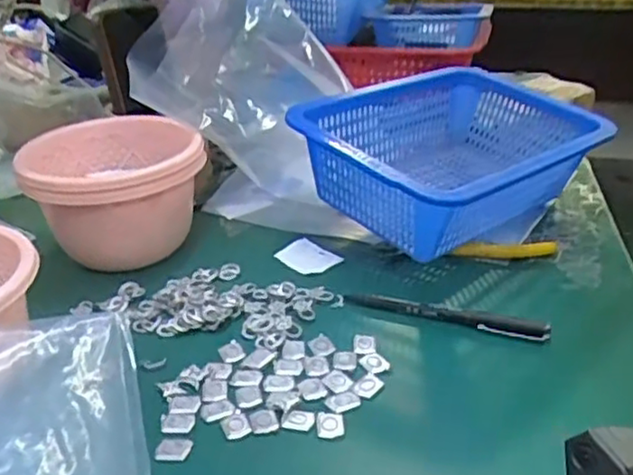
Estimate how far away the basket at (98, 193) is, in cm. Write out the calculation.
Endpoints: (12, 161), (206, 161)
Actual span ≈ 16.9 cm
Span in the image = 206 - 12 = 194 px
Focal length ≈ 680 px
Distance = focal length * actual span / span in the image = 680 * 16.9 / 194 = 59.2 cm
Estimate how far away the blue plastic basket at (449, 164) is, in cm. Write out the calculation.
Endpoints: (318, 193), (612, 121)
Actual span ≈ 28.4 cm
Span in the image = sqrt((612 - 318)^2 + (193 - 121)^2) = 303 px
Distance = focal length * actual span / span in the image = 680 * 28.4 / 303 = 63.7 cm
